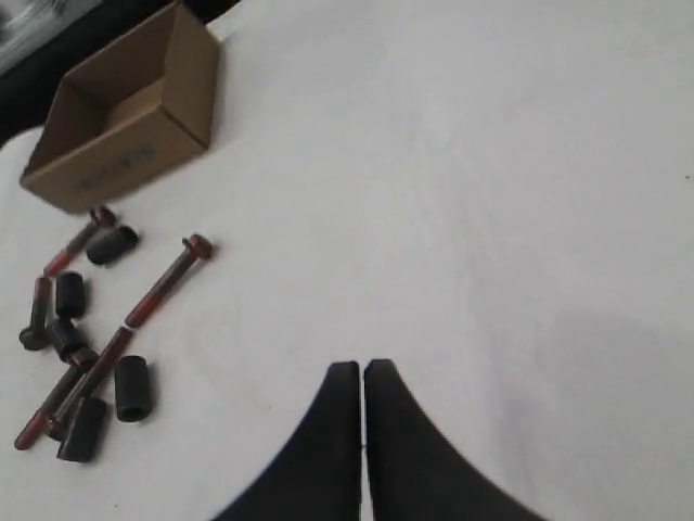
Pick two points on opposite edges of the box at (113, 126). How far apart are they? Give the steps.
Physical size ≈ 18.5 cm
Edge pixels: (23, 187), (218, 56)
Size in the image = √((218 − 23)² + (187 − 56)²) = 235 px
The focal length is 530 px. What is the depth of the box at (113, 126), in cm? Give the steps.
Depth = focal length × physical size / size in the image = 530 × 18.5 / 235 = 41.7 cm
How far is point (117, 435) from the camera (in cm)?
29.1
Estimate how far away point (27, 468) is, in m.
0.319
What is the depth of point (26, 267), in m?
0.458
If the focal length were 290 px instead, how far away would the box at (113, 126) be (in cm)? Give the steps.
Depth = focal length × physical size / size in the image = 290 × 18.5 / 235 = 22.8 cm
